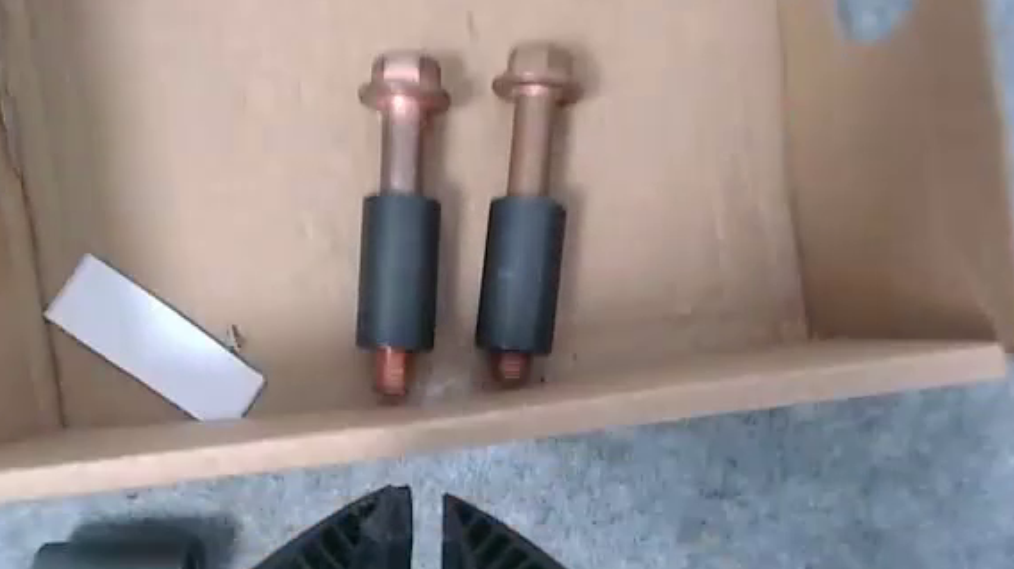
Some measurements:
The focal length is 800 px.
> How wide is the white slip at (154, 338) from the gripper's point of view? Spell it out.
two centimetres
> Need depth of the box at (425, 432) from the camera. Spell it out.
thirteen centimetres
> Guess the length of the white slip at (154, 338). Spell it out.
five centimetres
> What's the camera depth reading for the white slip at (154, 338)? Spell it out.
nineteen centimetres
